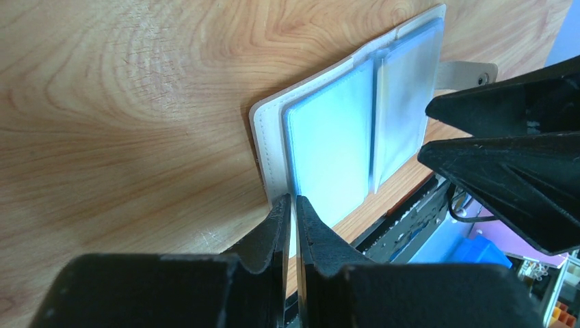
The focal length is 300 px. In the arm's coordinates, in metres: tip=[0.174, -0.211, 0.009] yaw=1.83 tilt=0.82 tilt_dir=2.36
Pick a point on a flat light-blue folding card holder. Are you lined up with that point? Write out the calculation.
Flat light-blue folding card holder: pixel (328, 157)
Spot straight below the gripper: (284, 195)
Error right in the image ≈ 0.023 m
Error up in the image ≈ 0.018 m
Image right, in the arm's axes = (cos(yaw), sin(yaw)) = (cos(1.83), sin(1.83)) = (-0.256, 0.967)
Image up, in the arm's axes = (-sin(yaw), cos(yaw)) = (-0.967, -0.256)
Move = error right × image right + error up × image up = 0.023 × (-0.256, 0.967) + 0.018 × (-0.967, -0.256) = (-0.023, 0.018) m
New position = tip + move = (0.174, -0.211) + (-0.023, 0.018) = (0.151, -0.193) m
Length of the move = √((-0.023)² + 0.018²) = 0.029 m
Lined up (within 0.02 m)? 0.029 ≥ 0.02, so no
